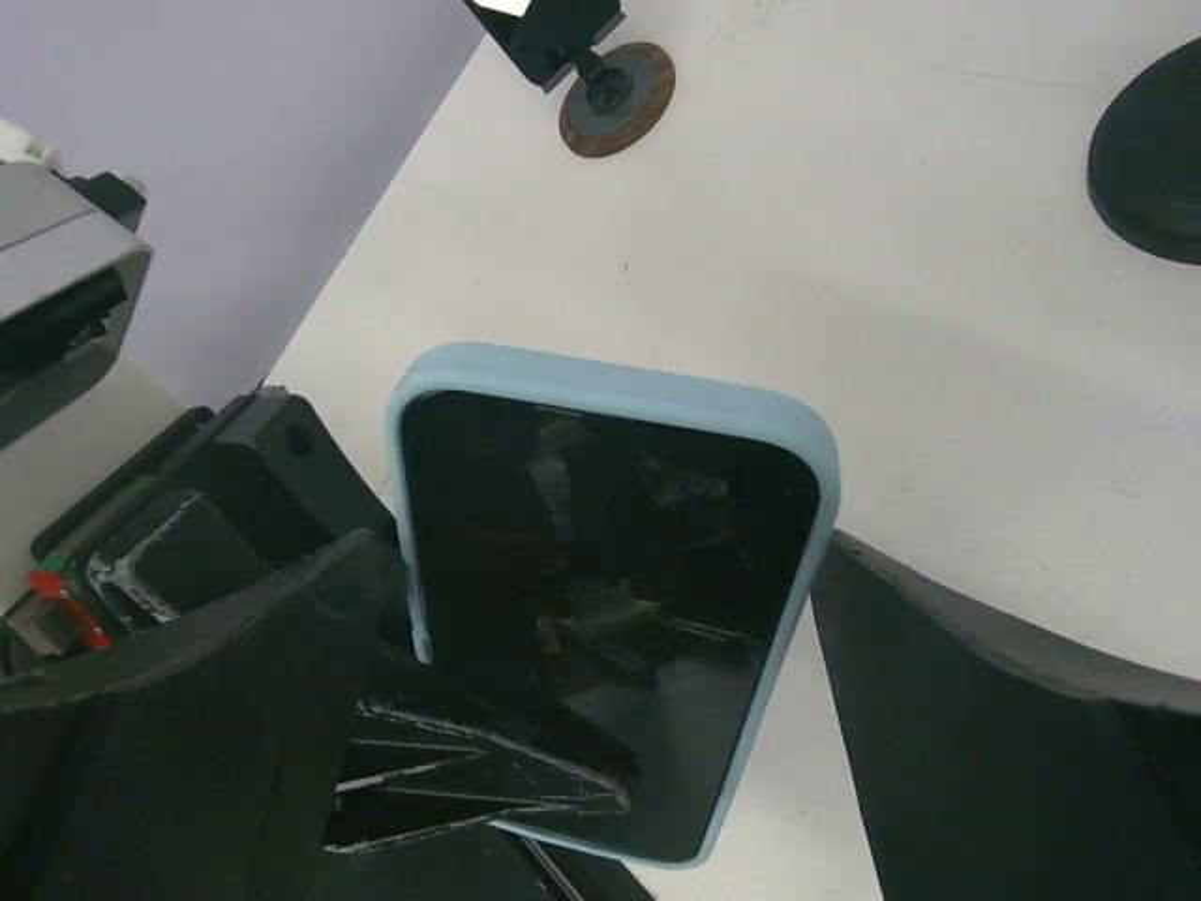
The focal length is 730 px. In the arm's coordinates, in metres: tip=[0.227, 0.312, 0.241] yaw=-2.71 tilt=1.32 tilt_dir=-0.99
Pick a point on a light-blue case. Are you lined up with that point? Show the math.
Light-blue case: pixel (610, 601)
Spot straight below the gripper: (595, 546)
Offset right in the picture ≈ 0.005 m
Offset up in the picture ≈ -0.012 m
Picture right, in the arm's axes = (cos(yaw), sin(yaw)) = (cos(-2.71), sin(-2.71)) = (-0.908, -0.418)
Picture up, in the arm's axes = (-sin(yaw), cos(yaw)) = (0.418, -0.908)
Move = offset right * picture right + offset up * picture up = 0.005 * (-0.908, -0.418) + (-0.012) * (0.418, -0.908) = (-0.010, 0.009) m
New position = tip + move = (0.227, 0.312) + (-0.010, 0.009) = (0.217, 0.321) m
Length of the move = sqrt((-0.010)^2 + 0.009^2) = 0.013 m
Lined up (within 0.02 m)? 0.013 < 0.02, so yes
